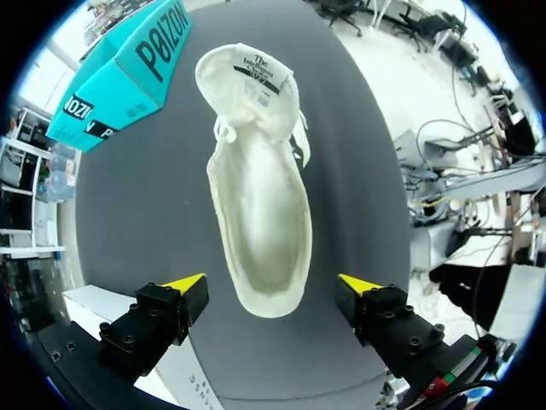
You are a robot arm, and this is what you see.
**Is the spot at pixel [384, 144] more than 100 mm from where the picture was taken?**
yes

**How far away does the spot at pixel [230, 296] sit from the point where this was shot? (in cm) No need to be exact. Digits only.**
22

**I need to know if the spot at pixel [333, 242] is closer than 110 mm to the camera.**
no

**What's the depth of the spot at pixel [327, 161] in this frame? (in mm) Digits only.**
234

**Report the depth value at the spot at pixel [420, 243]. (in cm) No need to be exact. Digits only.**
72

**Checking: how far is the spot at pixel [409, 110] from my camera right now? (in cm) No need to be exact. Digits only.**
103

